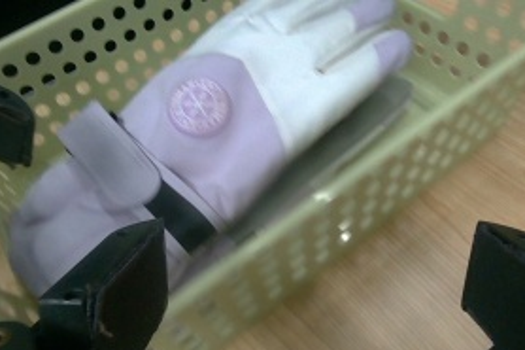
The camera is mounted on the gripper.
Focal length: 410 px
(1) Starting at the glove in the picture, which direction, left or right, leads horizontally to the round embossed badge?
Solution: Left.
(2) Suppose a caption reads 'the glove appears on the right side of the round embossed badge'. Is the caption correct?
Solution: Yes.
